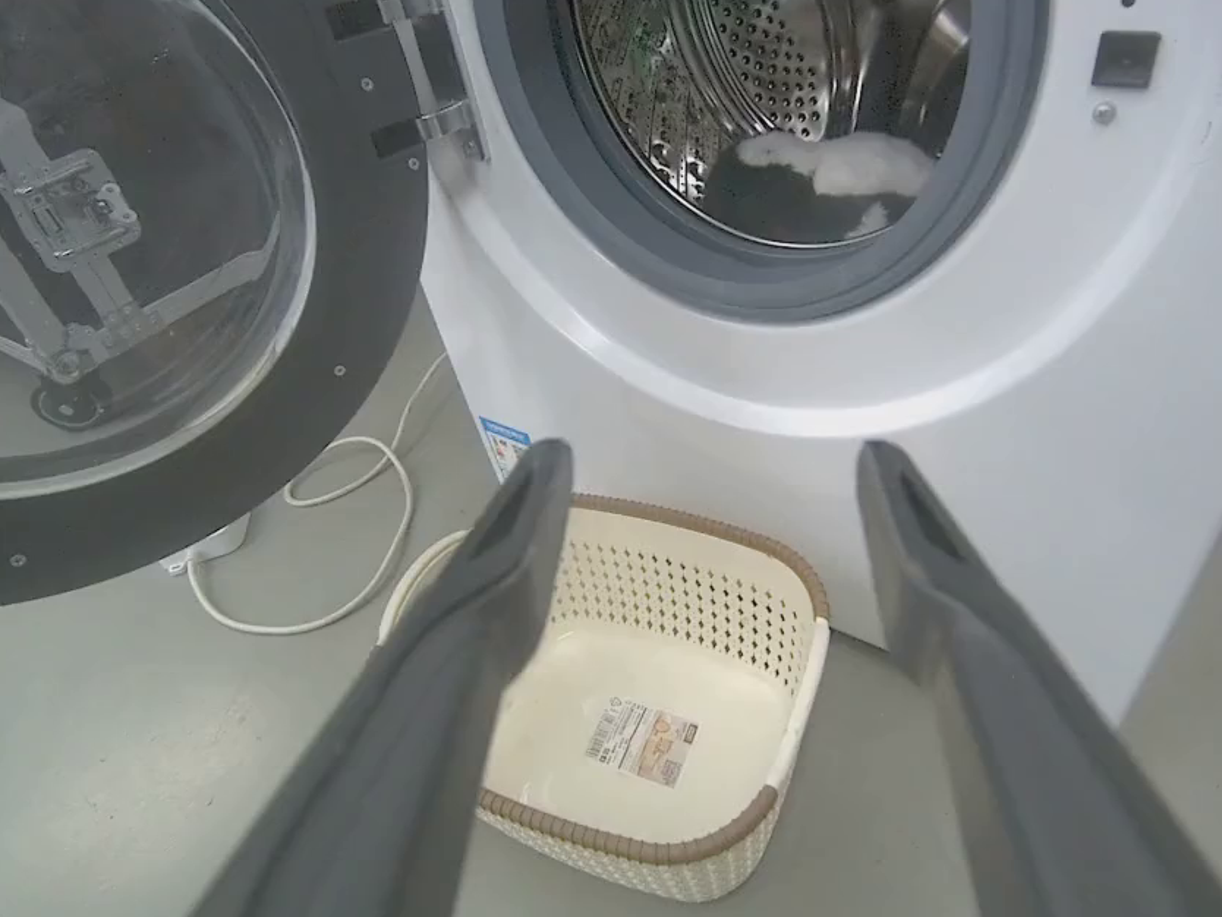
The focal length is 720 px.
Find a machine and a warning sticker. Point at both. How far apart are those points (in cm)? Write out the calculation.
Machine: at (831, 172), depth ~ 56.3 cm
Warning sticker: at (642, 739), depth ~ 58.1 cm
Difference in the image plane ~ 47.8 cm
Depth difference = 58.1 - 56.3 = 1.8 cm
Total distance = sqrt(difference in the image plane**2 + depth difference**2) = sqrt(47.8**2 + 1.8**2) = 47.8 cm
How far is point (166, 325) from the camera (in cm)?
40.2
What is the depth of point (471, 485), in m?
0.859
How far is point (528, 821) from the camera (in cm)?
40.4
